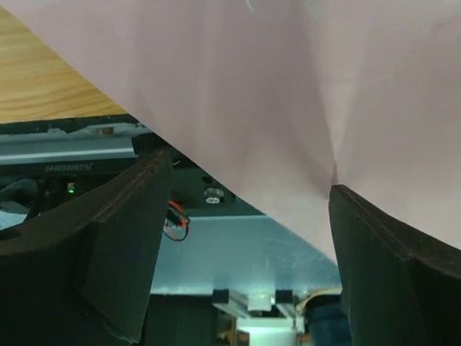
- How much do the fingers need to go left or right to get in line with the paper located at (x=378, y=53)? Answer in centimeters.
- right by 4.7 centimetres
- Teleop check — nudging the hand 2 centimetres forward, would it still be short of the paper located at (x=378, y=53)? (yes/no)
- yes
